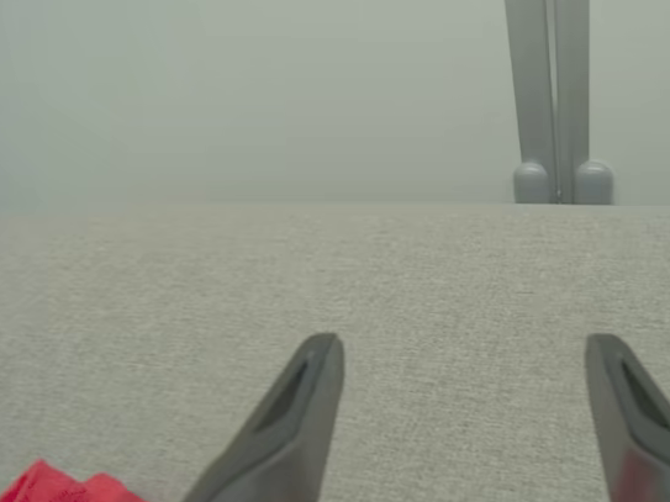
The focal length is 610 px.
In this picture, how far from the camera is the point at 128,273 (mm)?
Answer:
The camera sees the point at 128,273 at a depth of 416 mm.
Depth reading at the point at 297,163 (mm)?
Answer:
The camera sees the point at 297,163 at a depth of 781 mm.
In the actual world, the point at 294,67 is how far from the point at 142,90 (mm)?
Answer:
The estimated distance from the point at 142,90 to the point at 294,67 is 224 mm.
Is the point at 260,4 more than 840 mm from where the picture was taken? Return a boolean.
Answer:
false
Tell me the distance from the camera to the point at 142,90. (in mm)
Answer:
Measured from the camera, the point at 142,90 is 817 mm away.
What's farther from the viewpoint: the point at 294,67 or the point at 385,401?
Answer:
Of the two, the point at 294,67 and the point at 385,401, the farther is the point at 294,67.
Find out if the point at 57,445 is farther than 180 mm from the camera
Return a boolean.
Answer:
true
